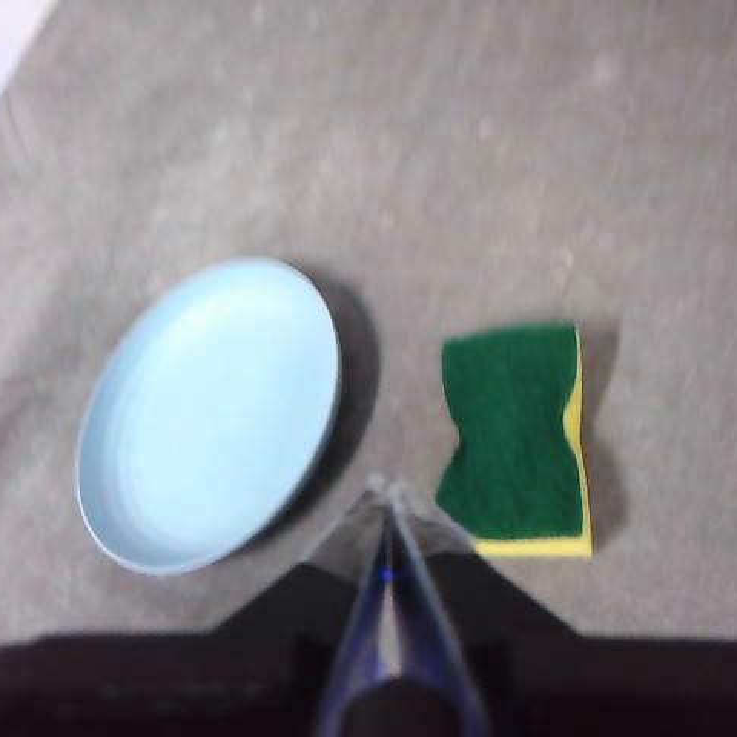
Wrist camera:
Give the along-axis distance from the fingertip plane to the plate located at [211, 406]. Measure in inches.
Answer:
About 11.3in
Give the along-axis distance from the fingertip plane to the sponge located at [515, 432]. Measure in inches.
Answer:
About 6.2in
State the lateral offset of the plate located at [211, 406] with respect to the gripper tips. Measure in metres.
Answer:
Left: 0.113m
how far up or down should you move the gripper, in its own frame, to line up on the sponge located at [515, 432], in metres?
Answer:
Down: 0.064m
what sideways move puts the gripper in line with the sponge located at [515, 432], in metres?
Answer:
Right: 0.055m
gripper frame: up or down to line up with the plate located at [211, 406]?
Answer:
Down
